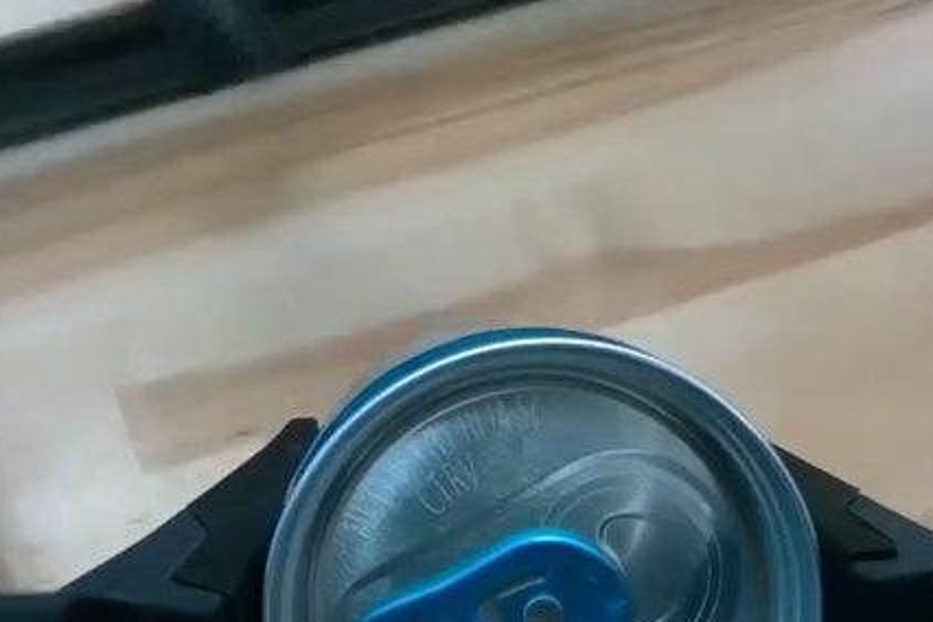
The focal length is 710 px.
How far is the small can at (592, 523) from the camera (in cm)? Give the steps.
True span: about 5.0 cm
Endpoints: (278, 526), (808, 522)
Span in the image = sqrt((808 - 278)^2 + (526 - 522)^2) = 530 px
Depth = focal length * true span / span in the image = 710 * 5.0 / 530 = 6.7 cm
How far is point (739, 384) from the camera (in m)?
0.21
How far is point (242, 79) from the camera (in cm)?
18.2
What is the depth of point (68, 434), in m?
0.19
